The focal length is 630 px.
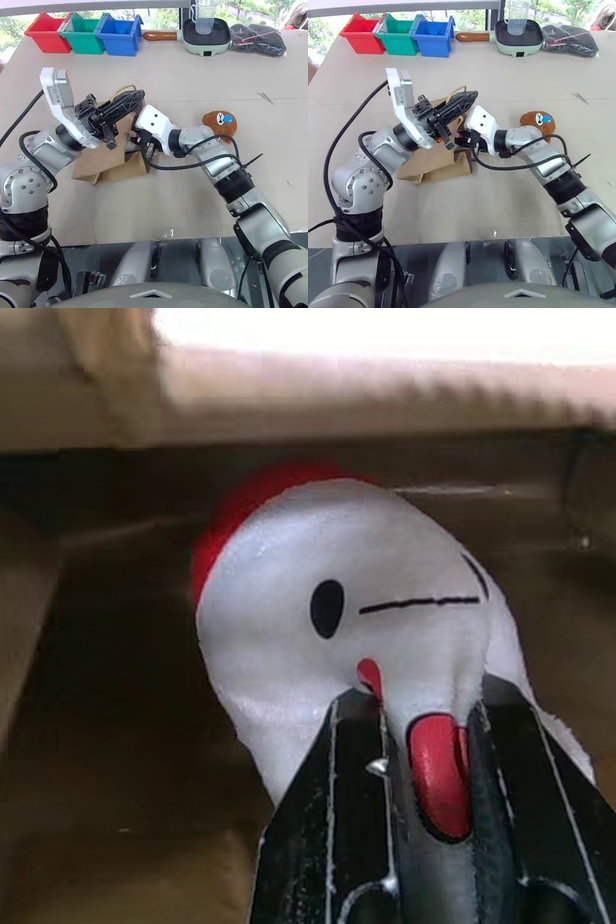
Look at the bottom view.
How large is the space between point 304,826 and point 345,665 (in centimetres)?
3.3

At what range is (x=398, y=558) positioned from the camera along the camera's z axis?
10.0 centimetres

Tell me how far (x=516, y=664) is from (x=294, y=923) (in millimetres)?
53

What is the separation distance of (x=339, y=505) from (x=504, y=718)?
0.051 meters

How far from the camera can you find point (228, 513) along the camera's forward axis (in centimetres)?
12.5

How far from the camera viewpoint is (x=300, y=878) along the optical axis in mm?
63

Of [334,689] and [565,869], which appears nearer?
[565,869]

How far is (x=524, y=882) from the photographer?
60 mm

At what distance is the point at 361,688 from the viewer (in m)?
0.093

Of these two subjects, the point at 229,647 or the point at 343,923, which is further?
the point at 229,647

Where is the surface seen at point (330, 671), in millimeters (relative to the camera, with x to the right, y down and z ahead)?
(4, 9, 100)

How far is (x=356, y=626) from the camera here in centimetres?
9.7

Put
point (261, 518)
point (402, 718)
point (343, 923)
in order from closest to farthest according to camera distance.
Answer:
point (343, 923) → point (402, 718) → point (261, 518)

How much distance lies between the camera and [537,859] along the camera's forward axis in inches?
2.42

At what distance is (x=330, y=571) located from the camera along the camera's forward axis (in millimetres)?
104

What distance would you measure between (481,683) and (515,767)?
0.018m

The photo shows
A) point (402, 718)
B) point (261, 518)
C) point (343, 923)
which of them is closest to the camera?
point (343, 923)

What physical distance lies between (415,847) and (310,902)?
2.1 cm

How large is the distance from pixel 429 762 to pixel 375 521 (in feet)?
0.147

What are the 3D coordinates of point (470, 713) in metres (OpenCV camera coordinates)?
(0.022, 0.013, 0.083)

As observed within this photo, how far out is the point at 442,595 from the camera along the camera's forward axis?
9.4cm

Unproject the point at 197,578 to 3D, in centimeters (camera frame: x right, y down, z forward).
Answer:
(-2.2, -0.7, 12.7)

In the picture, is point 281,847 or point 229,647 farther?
point 229,647
